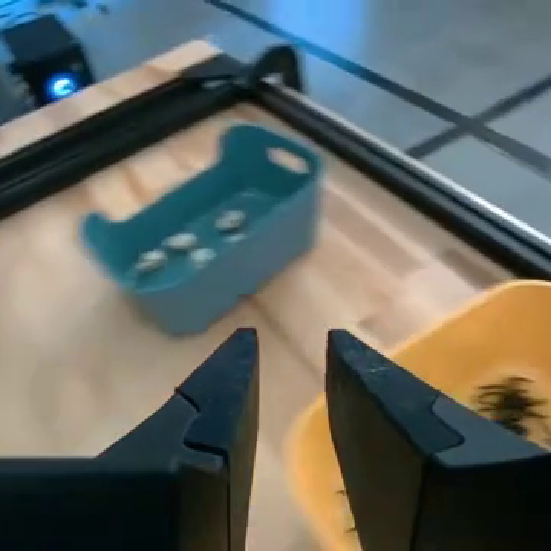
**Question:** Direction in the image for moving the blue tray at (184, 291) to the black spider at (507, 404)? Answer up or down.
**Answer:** down

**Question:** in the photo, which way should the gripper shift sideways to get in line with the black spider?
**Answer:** right

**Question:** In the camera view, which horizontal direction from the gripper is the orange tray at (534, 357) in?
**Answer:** right

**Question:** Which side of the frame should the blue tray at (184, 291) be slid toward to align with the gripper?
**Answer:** right

